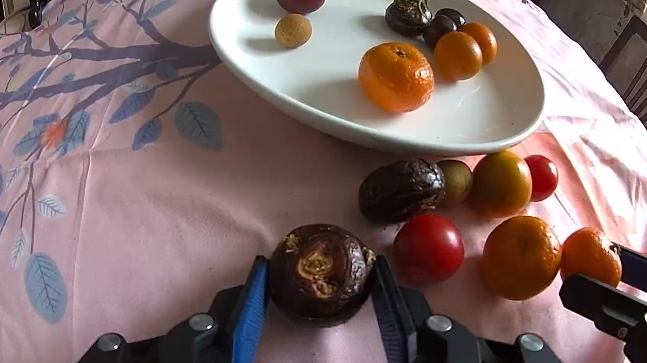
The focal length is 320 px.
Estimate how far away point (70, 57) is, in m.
0.208
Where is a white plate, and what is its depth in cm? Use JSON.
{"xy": [489, 112], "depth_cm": 19.7}
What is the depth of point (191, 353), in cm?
6.4
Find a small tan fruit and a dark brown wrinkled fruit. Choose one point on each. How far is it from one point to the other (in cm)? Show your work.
Small tan fruit: at (294, 31), depth ≈ 19.5 cm
Dark brown wrinkled fruit: at (320, 265), depth ≈ 10.9 cm
Gap in the image plane ≈ 13.2 cm
Depth gap = 19.5 - 10.9 = 8.6 cm
Total distance = √(gap in the image plane² + depth gap²) = √(13.2² + 8.6²) = 15.8 cm
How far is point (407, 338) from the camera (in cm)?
7.4
